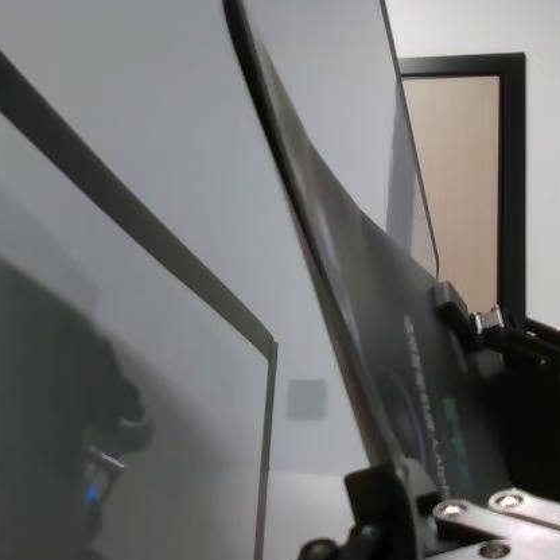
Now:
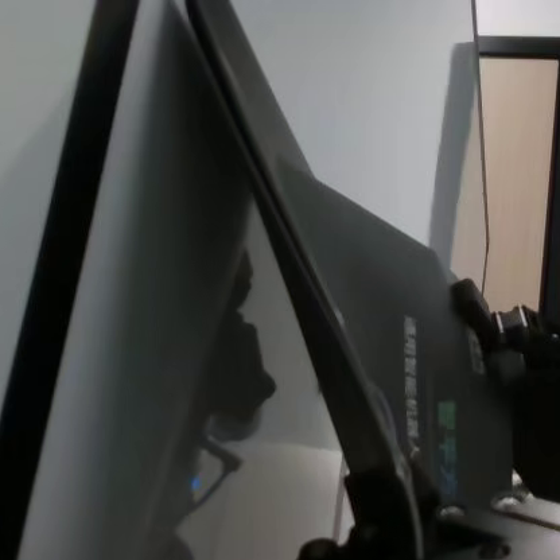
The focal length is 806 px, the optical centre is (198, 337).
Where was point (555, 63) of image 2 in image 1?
[495, 80]
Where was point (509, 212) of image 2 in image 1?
[461, 227]
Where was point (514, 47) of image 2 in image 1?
[454, 67]
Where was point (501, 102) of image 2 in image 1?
[445, 121]
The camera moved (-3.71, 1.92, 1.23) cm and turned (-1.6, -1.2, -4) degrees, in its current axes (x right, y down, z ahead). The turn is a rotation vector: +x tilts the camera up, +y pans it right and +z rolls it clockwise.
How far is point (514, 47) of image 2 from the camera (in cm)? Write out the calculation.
Match in image 1: (454, 67)
Lens distortion: small
Corrected for the turn = (454, 67) rotated by (1.6, 1.2, 4) degrees = (495, 59)
Shift in x = 495 - 514 = -19 px
Pixels from centre = 495 - 198 = 297 px
Depth = (focal length * move right - pixels from centre * move ahead) / shift = (806 * (-3.71) - 297 * 1.23) / (-19) = (-2990.26 - 365.31) / (-19) = -3355.57 / (-19) = 176.6 cm
